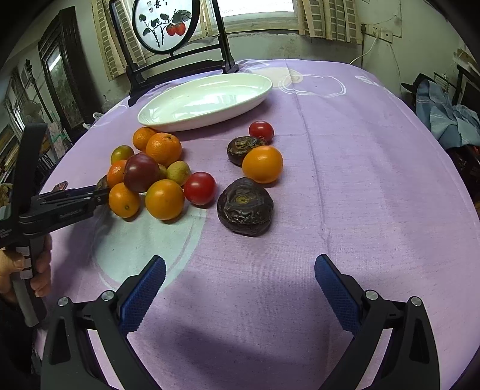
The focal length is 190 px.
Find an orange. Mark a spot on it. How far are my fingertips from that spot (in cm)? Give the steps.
Where the fingertips would meet: at (242, 255), depth: about 12.9 cm
Orange: at (262, 165), depth: about 15.8 cm
Ahead = object depth - fingertip depth = 15.8 - 12.9 = 2.9 cm
Right of the fingertips: about 1.8 cm
Down from the fingertips: about -7.0 cm
Total distance = sqrt(ahead^2 + right^2 + down^2) = sqrt(2.9^2 + 1.8^2 + (-7.0)^2) = 7.8 cm
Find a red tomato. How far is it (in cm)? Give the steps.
Position in the image: (200, 186)
Edge pixels: (191, 202), (210, 174)
Size in the image = sqrt((210 - 191)^2 + (202 - 174)^2) = 34 px
True size: about 3.0 cm
Distance from the camera = focal length * true size / size in the image = 190 * 3.0 / 34 = 16.8 cm
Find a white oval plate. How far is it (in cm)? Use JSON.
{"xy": [209, 100], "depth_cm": 31.9}
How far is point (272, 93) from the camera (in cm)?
30.9
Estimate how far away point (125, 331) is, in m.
0.05
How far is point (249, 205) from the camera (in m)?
0.14
